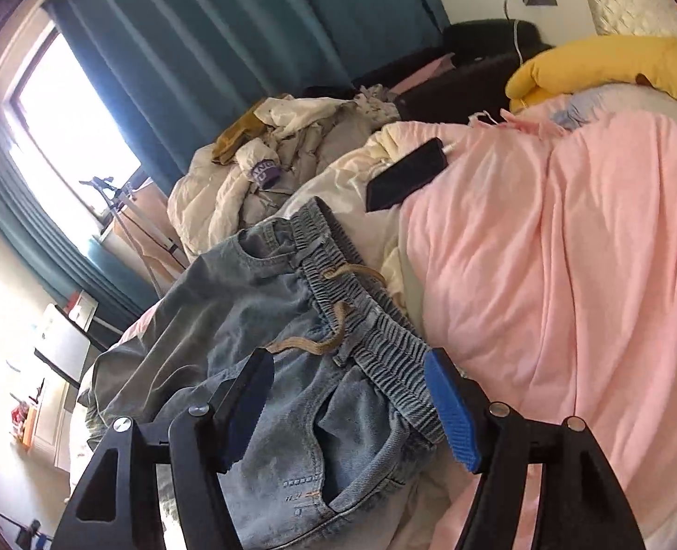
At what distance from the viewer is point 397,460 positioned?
0.162m

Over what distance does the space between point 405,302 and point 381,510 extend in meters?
0.191

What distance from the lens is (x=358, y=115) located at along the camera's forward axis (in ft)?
2.876

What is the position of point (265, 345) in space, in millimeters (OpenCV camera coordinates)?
(-90, 86, 333)

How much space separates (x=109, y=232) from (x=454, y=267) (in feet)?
6.138

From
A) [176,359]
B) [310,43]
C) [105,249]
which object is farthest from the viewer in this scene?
[105,249]

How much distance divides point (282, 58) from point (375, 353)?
135.1cm

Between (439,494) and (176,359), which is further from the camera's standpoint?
(176,359)

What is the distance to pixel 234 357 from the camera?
33.7cm

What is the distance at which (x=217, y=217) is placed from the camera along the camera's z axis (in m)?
0.929

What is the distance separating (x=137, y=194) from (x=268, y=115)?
2.870 feet

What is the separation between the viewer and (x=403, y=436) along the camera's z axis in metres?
0.166

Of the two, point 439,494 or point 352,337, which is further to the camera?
point 352,337

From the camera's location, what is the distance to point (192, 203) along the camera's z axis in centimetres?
97.3

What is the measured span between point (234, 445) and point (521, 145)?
1.257 feet

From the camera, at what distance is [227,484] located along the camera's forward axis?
0.230m

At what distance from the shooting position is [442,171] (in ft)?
1.057

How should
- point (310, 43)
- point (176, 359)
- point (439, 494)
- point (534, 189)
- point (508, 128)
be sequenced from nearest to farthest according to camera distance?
point (439, 494)
point (534, 189)
point (508, 128)
point (176, 359)
point (310, 43)

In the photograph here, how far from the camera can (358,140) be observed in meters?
0.854

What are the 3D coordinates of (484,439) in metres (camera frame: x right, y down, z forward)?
(0.040, 0.045, 0.061)

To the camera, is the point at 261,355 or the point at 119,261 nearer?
the point at 261,355

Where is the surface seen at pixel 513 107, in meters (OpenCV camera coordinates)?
(0.498, -0.488, 0.604)

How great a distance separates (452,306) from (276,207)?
0.786 m
